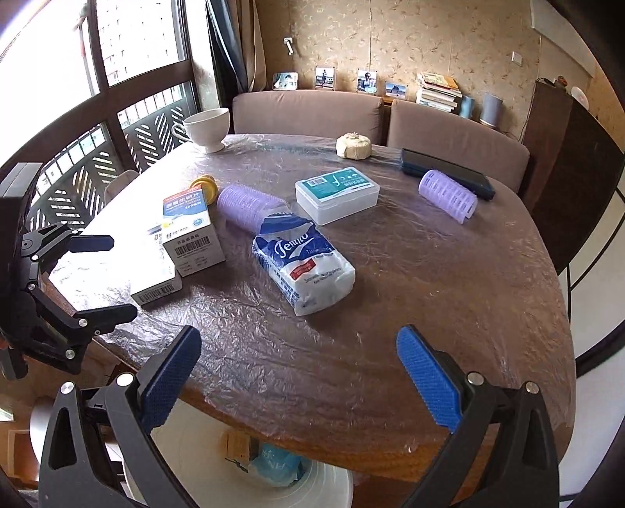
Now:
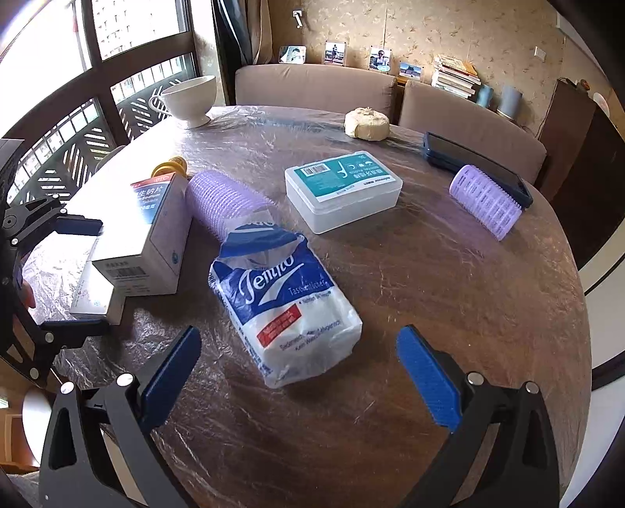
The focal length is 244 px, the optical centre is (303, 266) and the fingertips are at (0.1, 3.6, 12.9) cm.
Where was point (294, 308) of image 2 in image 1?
[311, 261]
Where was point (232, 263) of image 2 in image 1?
[267, 238]
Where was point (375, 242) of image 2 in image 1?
[361, 228]
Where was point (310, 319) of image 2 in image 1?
[321, 267]
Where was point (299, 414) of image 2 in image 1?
[317, 338]
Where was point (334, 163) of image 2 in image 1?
[330, 176]
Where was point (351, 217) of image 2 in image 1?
[344, 213]
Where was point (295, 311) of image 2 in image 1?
[312, 262]
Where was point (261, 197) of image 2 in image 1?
[280, 199]
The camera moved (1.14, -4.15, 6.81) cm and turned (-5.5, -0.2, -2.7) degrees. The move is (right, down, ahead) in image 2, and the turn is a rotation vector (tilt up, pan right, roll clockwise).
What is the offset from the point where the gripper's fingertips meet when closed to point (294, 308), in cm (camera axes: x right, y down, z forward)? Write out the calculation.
Match in image 1: (311, 261)
Lens distortion: small
Without the rotation = (311, 261) rotated by (5.5, 0.2, 2.7) degrees = (313, 238)
Disparity in y = 238 - 308 = -70 px
Pixels from centre = 238 - 266 = -28 px
Depth = (focal length * move down - pixels from centre * move ahead) / disparity = (244 * (-4.15) - (-28) * 6.81) / (-70) = (-1012.6 - (-190.68)) / (-70) = -821.92 / (-70) = 11.7 cm
Right of the camera = (x - centre x) * depth / focal length = (294 - 303) * 11.7 / 244 = -0.4 cm
Down from the camera = (y - centre y) * depth / focal length = (308 - 266) * 11.7 / 244 = 2.0 cm
From the fingertips = (right, down, depth) - fingertips = (-0.4, 2.0, 11.7) - (0.1, 3.6, 12.9) = (-0.5, -1.6, -1.2) cm
Between the fingers? no
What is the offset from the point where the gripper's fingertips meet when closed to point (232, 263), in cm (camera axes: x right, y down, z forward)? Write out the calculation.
Match in image 1: (267, 238)
Lens distortion: small
Without the rotation = (267, 238) rotated by (5.5, 0.2, 2.7) degrees = (269, 212)
Disparity in y = 212 - 263 = -51 px
Pixels from centre = 212 - 266 = -54 px
Depth = (focal length * move down - pixels from centre * move ahead) / disparity = (244 * (-4.15) - (-54) * 6.81) / (-51) = (-1012.6 - (-367.74)) / (-51) = -644.86 / (-51) = 12.6 cm
Right of the camera = (x - centre x) * depth / focal length = (232 - 303) * 12.6 / 244 = -3.7 cm
Down from the camera = (y - centre y) * depth / focal length = (263 - 266) * 12.6 / 244 = -0.2 cm
From the fingertips = (right, down, depth) - fingertips = (-3.7, -0.2, 12.6) - (0.1, 3.6, 12.9) = (-3.8, -3.8, -0.3) cm
Between the fingers? no
